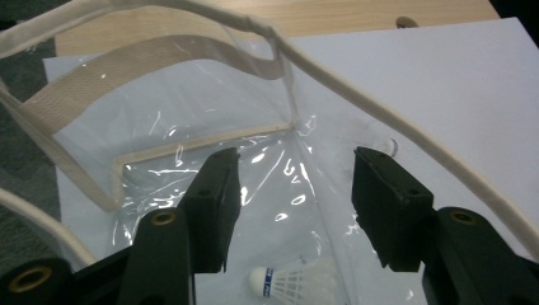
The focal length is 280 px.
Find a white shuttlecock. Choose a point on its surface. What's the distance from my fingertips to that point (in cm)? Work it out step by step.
Where the fingertips would meet: pixel (293, 171), depth ≈ 11.4 cm
White shuttlecock: pixel (301, 285), depth ≈ 28.4 cm
Forward = object depth - fingertip depth = 28.4 - 11.4 = 17.0 cm
Right of the fingertips ≈ 2.4 cm
Down from the fingertips ≈ 12.9 cm
Total distance = √(forward² + right² + down²) = √(17.0² + 2.4² + 12.9²) = 21.5 cm
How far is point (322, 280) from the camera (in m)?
0.290
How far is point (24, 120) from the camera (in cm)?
16.2
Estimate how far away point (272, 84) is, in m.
0.360
